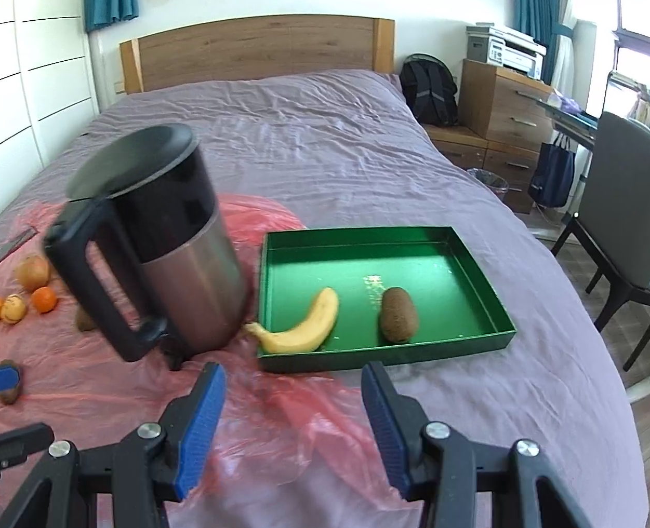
Input: The kettle seen at column 161, row 244 is how far from the surface at column 321, row 402? Report lengths in cm.
Output: about 19.2 cm
Input: How far away does the surface at column 289, row 252 sit from the point where this was shot? Report lengths in cm.
Output: about 47.6 cm
Input: What's the 3D distance the surface at column 289, row 252 to the surface at column 332, row 32? Report lengths in cm.
Output: about 155.1 cm
Input: How do the surface at column 446, row 335 and the kettle seen at column 161, row 244 compare, which is closer to the camera?
Output: the kettle seen at column 161, row 244
Input: distance from the surface at column 62, row 402 to the surface at column 178, row 442? Report lengths in cm.
Output: about 33.8 cm
Input: How far off is the surface at column 62, row 402 from whoever took this picture? Report lengths in cm.
Output: about 24.9 cm
Input: What's the depth of the surface at column 142, row 168 in this frame? Report lengths in cm.
Output: about 20.4 cm
